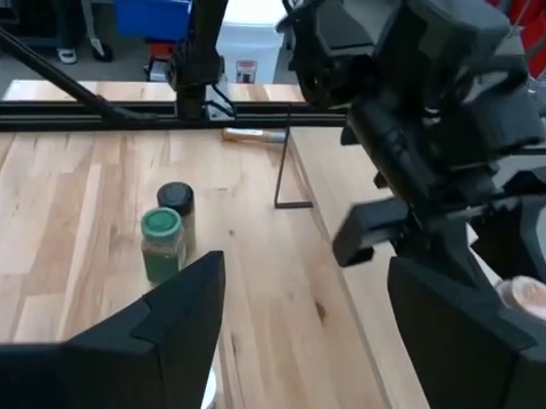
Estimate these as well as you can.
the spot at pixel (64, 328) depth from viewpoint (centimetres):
42.3
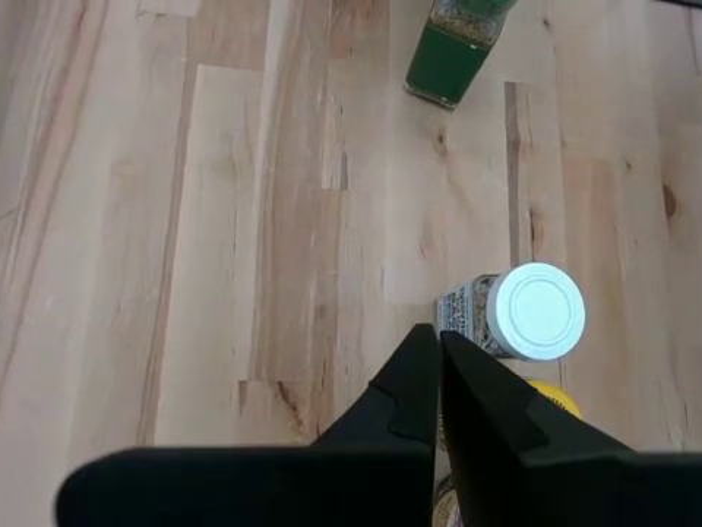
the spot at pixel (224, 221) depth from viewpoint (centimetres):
31.2
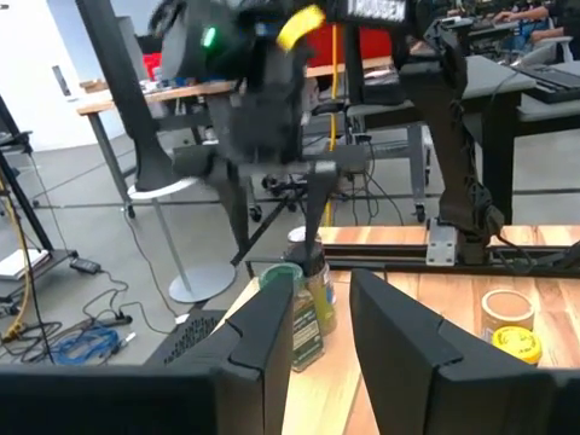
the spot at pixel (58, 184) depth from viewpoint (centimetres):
477.7
